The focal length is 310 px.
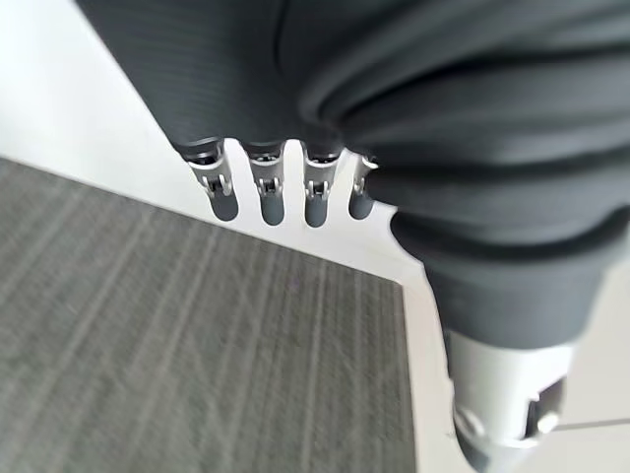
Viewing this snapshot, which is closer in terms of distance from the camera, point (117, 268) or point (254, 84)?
point (254, 84)

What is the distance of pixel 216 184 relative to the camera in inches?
5.58

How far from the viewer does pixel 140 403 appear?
0.535m

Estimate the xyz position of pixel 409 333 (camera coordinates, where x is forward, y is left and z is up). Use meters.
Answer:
(0.842, -0.245, -0.213)

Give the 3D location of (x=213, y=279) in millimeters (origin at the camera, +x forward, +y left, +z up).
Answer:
(716, 252, -54)

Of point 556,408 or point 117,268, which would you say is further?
point 117,268

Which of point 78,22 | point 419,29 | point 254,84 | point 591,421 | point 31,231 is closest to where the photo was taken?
point 419,29

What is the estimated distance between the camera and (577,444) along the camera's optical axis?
41.4cm

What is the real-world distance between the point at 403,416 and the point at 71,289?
75.2cm

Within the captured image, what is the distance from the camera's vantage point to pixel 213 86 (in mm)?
70

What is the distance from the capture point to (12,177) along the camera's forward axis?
0.653m

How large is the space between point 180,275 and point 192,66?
69.2cm

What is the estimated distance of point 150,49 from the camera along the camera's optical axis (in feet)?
0.198

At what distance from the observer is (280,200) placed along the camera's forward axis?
0.576 ft

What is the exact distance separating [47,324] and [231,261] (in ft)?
1.177

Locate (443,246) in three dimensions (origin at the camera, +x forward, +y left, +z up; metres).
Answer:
(0.062, -0.025, 0.002)

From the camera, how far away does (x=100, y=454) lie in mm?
479

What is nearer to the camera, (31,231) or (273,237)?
(31,231)

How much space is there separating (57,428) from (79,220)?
41.2cm

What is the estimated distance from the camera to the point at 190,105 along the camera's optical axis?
0.076 metres

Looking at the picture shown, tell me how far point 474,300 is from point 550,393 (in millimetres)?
25

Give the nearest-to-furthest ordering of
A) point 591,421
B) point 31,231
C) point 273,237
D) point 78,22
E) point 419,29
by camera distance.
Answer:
point 419,29 → point 591,421 → point 78,22 → point 31,231 → point 273,237

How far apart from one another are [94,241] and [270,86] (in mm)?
749
